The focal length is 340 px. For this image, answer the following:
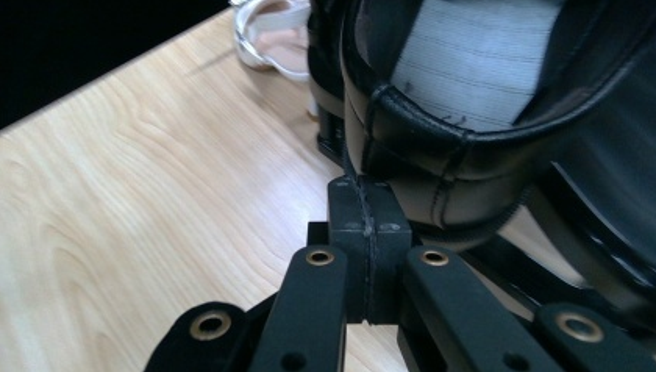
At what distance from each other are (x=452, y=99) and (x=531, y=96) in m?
0.027

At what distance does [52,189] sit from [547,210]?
38.5cm

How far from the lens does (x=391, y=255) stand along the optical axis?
8.2cm

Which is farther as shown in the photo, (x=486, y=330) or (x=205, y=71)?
(x=205, y=71)

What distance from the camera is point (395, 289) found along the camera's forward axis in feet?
0.274

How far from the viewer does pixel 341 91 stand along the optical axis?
0.195m

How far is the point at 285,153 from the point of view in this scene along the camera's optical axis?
311 millimetres

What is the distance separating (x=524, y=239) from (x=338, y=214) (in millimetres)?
222

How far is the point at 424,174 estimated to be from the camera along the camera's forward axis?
0.302 feet

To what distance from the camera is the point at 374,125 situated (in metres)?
0.091

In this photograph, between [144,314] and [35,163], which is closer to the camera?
[144,314]

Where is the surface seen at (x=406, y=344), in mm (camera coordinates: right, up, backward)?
(17, -35, -75)

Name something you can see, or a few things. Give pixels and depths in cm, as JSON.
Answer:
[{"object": "black shoe", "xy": [467, 99], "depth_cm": 13.1}]

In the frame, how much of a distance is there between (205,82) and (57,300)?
0.791 ft

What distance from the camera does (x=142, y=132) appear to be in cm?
33.8

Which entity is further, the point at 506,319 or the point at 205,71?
the point at 205,71

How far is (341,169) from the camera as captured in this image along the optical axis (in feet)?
0.978

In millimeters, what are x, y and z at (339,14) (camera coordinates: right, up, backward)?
(7, 98, -194)
